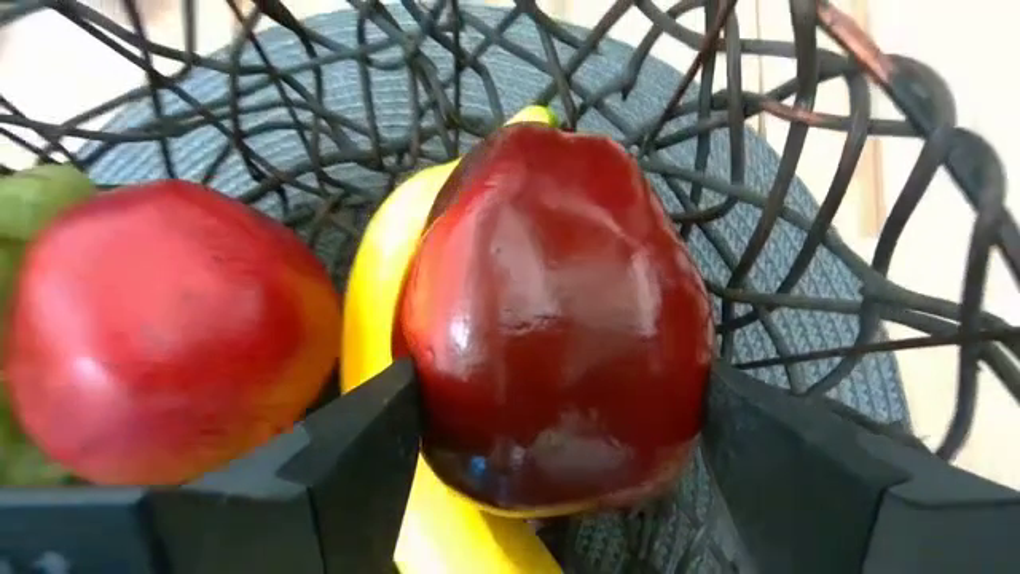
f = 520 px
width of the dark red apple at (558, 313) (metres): 0.059
